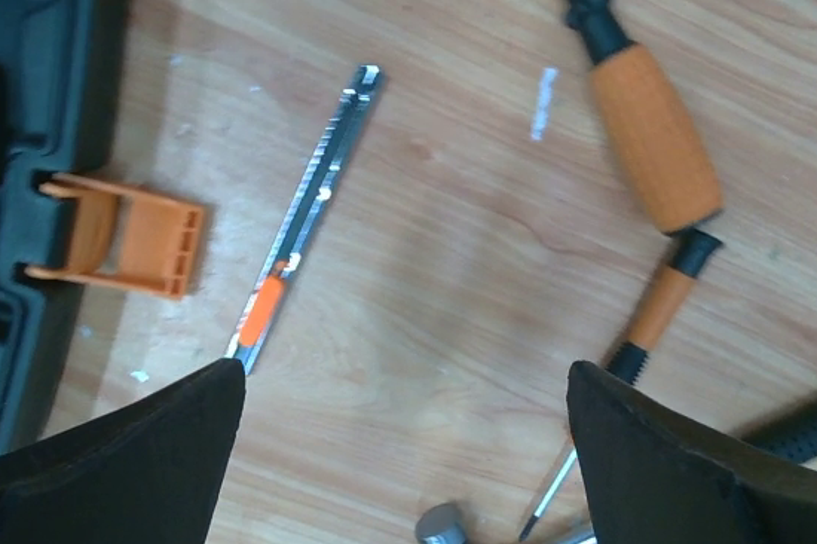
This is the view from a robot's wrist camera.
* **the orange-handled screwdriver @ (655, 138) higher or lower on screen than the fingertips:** higher
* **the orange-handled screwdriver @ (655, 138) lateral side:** right
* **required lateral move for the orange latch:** left
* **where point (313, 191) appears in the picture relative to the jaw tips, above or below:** above
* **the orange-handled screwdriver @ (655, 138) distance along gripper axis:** 0.08 meters
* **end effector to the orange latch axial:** 0.07 meters
